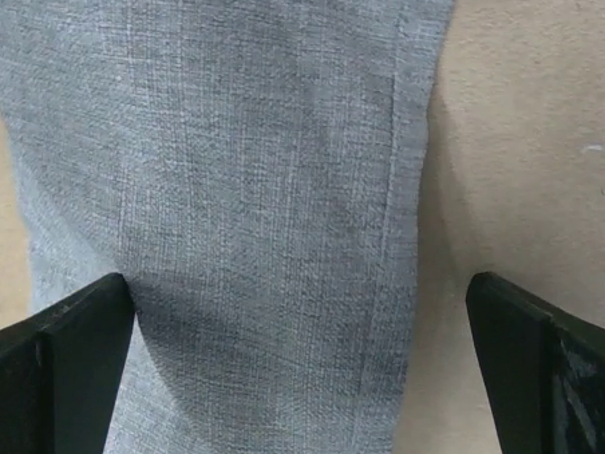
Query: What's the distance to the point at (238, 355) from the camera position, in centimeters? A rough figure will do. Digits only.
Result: 15
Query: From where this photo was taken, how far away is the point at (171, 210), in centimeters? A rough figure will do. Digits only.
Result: 14
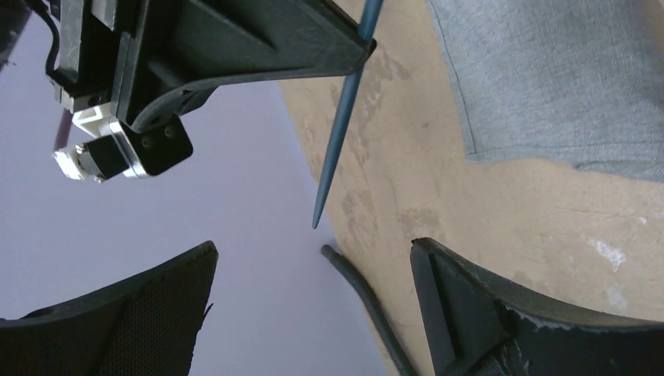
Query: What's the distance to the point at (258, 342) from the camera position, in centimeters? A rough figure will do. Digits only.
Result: 58
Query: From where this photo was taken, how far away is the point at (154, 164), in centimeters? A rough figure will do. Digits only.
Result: 21
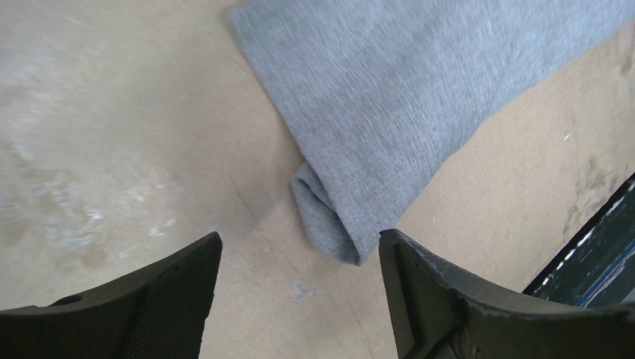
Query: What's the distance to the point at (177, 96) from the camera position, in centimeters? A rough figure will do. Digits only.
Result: 17
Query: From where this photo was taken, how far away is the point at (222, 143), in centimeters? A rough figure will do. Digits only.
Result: 18
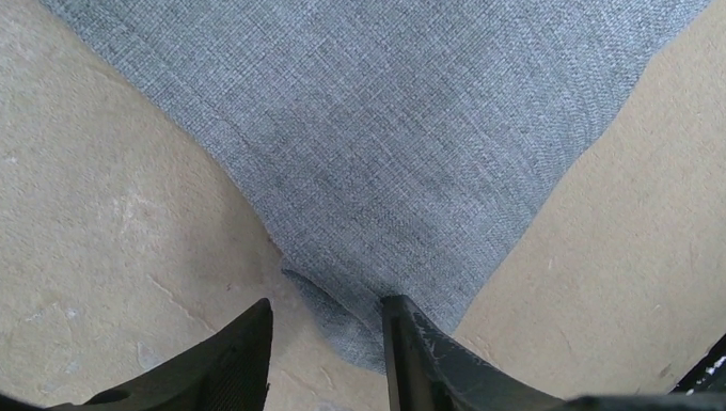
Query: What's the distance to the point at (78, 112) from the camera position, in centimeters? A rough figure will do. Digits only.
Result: 12
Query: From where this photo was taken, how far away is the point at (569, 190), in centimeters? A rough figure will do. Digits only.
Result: 18
